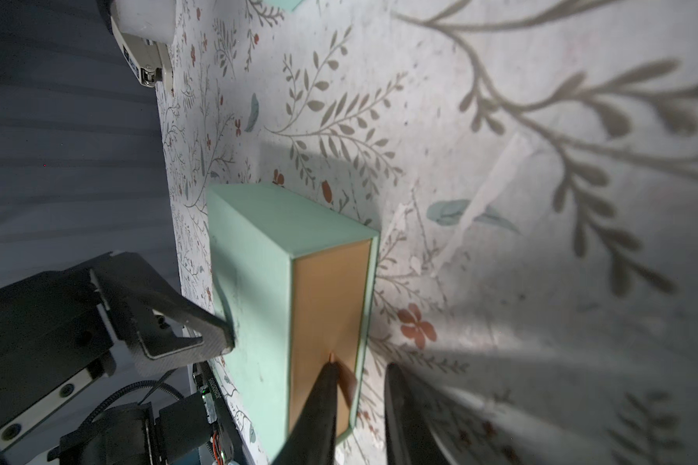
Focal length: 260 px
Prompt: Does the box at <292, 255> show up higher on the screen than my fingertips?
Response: yes

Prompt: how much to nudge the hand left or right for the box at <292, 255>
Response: 0.8 inches left

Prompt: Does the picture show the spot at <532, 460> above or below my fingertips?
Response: below

